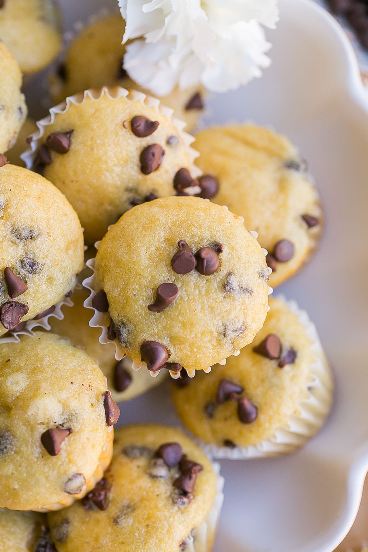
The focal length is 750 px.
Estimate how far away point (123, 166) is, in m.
0.21
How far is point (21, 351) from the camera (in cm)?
19.6
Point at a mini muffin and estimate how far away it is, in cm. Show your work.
Position in the image: (179, 285)
Edges: (90, 296), (267, 275)
Apparent span = √((267 - 90)² + (296 - 275)²) = 178 px
True span ≈ 4.5 cm
Depth = focal length · true span / apparent span = 750 · 4.5 / 178 = 19.0 cm
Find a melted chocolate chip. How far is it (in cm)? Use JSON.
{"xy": [154, 355], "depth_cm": 18.3}
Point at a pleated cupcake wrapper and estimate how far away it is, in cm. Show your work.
Position in the image: (105, 320)
Edges: (83, 303), (239, 352)
Apparent span = √((239 - 83)² + (352 - 303)²) = 164 px
True span ≈ 4.4 cm
Depth = focal length · true span / apparent span = 750 · 4.4 / 164 = 20.1 cm
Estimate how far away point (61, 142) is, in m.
0.20
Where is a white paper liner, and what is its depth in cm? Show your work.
Position in the image: (306, 407)
Edges: (257, 457), (324, 355)
Apparent span = √((324 - 257)² + (457 - 355)²) = 122 px
True span ≈ 3.9 cm
Depth = focal length · true span / apparent span = 750 · 3.9 / 122 = 24.0 cm
